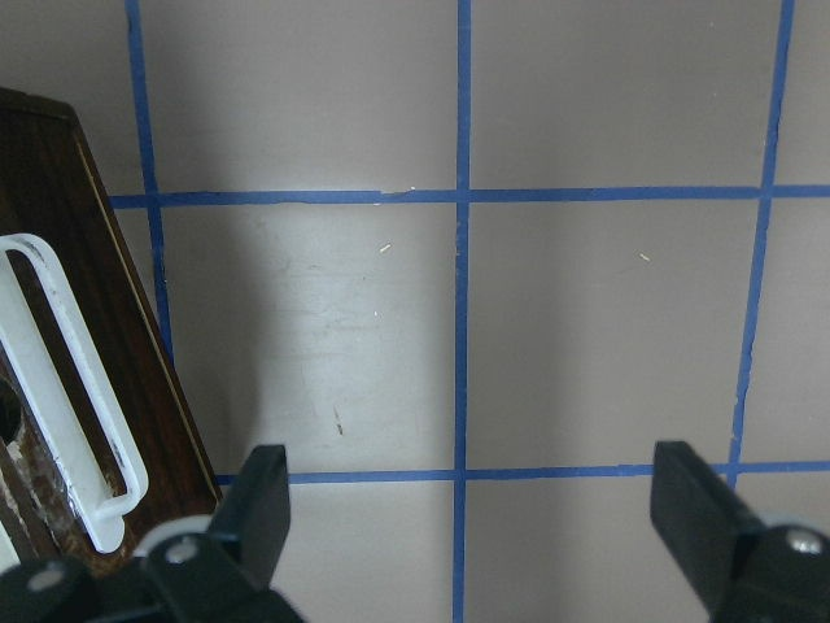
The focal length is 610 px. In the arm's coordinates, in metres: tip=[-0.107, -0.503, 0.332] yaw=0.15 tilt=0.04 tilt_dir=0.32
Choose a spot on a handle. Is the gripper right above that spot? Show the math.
Handle: at (101, 512)
Where the gripper would land: (431, 276)
Error right in the picture ≈ -0.193 m
Error up in the picture ≈ -0.108 m
Picture right, in the arm's axes = (cos(yaw), sin(yaw)) = (cos(0.15), sin(0.15)) = (0.989, 0.149)
Picture up, in the arm's axes = (-sin(yaw), cos(yaw)) = (-0.149, 0.989)
Move = error right · picture right + error up · picture up = -0.193 · (0.989, 0.149) + (-0.108) · (-0.149, 0.989) = (-0.175, -0.136) m
Target = tip + move = (-0.107, -0.503) + (-0.175, -0.136) = (-0.282, -0.639) m
Distance to move = √((-0.175)² + (-0.136)²) = 0.222 m
Lined up (within 0.02 m)? 0.222 ≥ 0.02, so no
